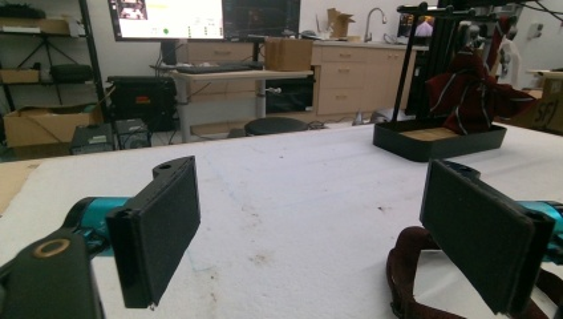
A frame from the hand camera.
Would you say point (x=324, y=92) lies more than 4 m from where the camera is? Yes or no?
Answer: No
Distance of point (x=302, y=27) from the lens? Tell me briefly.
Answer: I'd estimate 2.95 m.
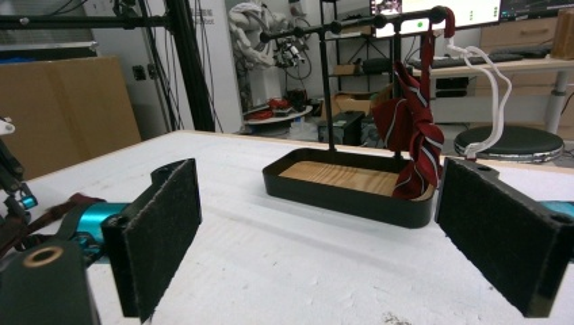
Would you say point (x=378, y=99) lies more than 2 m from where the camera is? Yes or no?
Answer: Yes
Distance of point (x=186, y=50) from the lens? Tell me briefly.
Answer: I'd estimate 1.42 m.
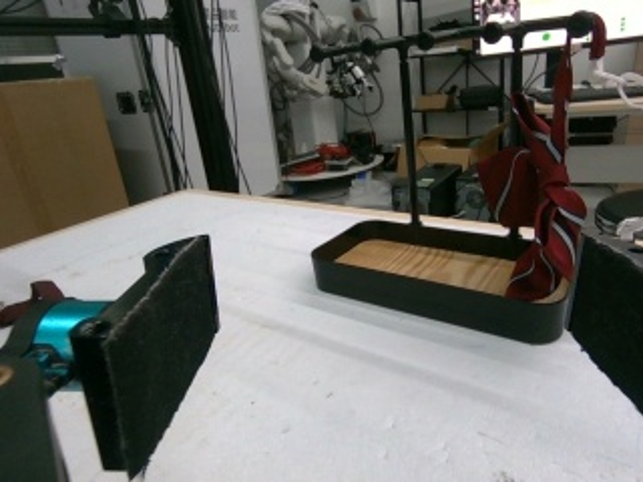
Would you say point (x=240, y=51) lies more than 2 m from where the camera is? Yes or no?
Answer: Yes
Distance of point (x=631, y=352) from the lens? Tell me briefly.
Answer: I'd estimate 0.08 m.
